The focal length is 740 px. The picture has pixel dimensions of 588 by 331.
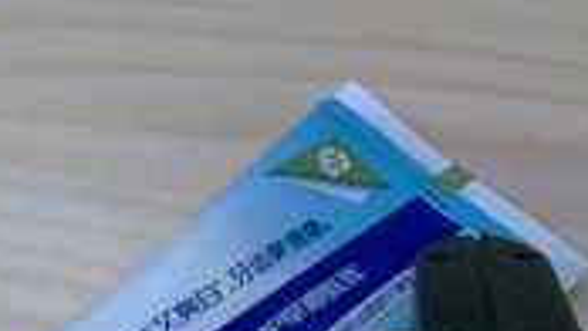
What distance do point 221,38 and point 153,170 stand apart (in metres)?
0.034

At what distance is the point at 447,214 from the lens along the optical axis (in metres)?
0.123

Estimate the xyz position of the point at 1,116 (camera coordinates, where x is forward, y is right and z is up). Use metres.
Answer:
(0.159, -0.058, 0.009)

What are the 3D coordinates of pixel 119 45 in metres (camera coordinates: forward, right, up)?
(0.165, -0.036, 0.025)

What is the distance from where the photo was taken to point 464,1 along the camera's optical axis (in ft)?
0.521

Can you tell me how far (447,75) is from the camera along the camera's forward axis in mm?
149

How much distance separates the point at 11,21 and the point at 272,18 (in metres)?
0.057

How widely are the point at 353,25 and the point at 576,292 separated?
74 millimetres

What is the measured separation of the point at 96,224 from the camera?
5.58 inches

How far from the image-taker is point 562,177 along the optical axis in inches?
5.22

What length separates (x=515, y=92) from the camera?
0.144m

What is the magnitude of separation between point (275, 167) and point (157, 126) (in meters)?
0.035

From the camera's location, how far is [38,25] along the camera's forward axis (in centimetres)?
17.1

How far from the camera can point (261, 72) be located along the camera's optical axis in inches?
6.13

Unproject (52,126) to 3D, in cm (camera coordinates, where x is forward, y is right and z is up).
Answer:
(15.5, -4.7, 0.7)

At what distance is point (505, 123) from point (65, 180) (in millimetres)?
85

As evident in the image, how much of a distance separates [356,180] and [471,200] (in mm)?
21

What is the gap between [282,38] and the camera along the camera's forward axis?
0.160 meters
